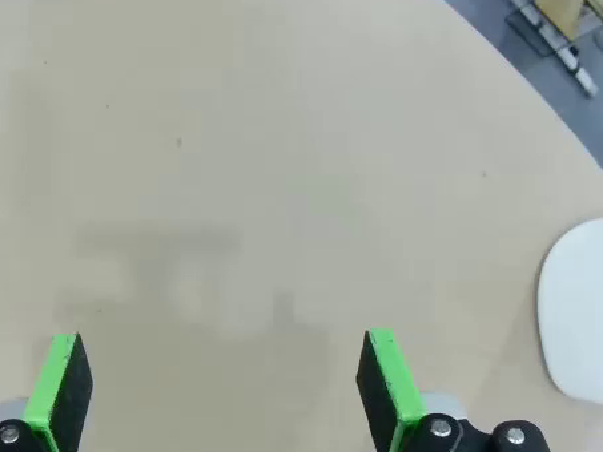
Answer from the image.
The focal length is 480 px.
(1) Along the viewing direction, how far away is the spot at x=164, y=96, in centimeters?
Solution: The depth is 24.6 cm.
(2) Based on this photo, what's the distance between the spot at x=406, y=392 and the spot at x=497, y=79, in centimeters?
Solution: About 28.1 cm apart.
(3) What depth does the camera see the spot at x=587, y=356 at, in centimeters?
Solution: Close to 26.5 cm.
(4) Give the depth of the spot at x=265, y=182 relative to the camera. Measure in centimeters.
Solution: Close to 25.9 cm.
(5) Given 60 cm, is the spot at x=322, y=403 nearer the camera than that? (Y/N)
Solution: Y
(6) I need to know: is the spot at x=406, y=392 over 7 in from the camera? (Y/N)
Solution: N
